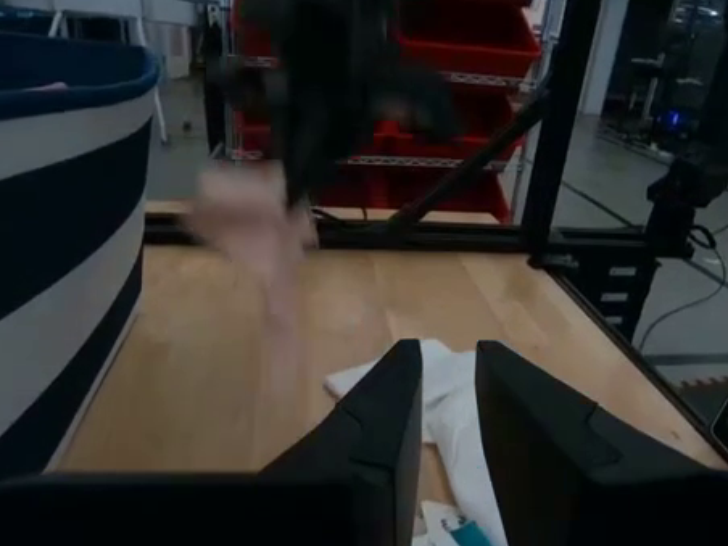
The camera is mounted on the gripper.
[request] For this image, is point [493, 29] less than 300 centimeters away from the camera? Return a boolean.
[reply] True
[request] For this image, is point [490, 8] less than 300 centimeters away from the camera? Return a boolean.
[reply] True
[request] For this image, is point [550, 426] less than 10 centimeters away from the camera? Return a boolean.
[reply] True
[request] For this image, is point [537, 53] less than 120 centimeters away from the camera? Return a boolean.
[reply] False
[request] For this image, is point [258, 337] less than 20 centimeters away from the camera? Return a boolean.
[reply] False
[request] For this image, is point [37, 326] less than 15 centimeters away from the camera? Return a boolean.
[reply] False
